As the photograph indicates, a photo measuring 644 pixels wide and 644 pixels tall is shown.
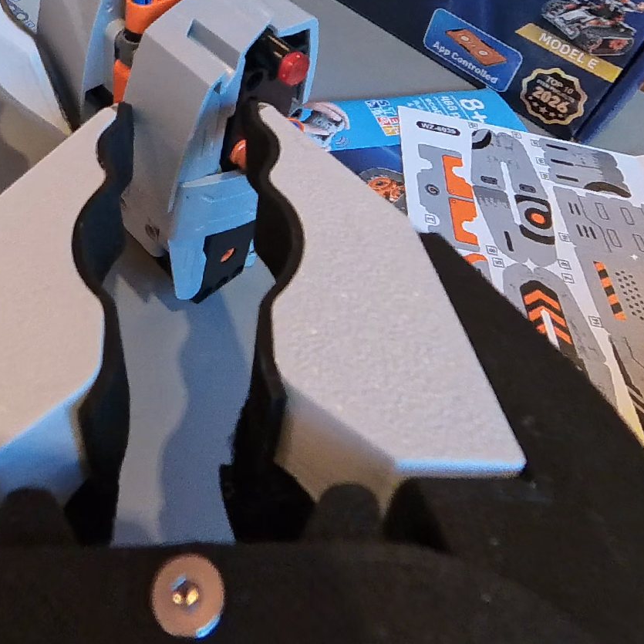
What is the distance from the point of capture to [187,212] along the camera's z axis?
15.9cm

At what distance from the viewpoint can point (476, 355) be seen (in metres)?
0.08

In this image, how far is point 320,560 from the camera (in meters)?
0.06

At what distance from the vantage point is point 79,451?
0.07 metres

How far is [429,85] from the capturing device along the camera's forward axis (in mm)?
335

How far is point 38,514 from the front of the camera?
0.06 metres

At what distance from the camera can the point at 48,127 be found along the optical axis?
0.15 m

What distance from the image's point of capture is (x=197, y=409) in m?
0.21
